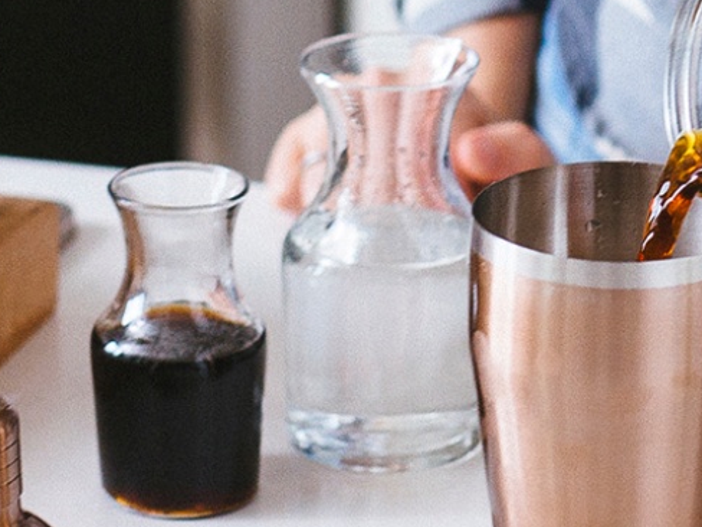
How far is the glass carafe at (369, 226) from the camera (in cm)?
106.5
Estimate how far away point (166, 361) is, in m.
0.998
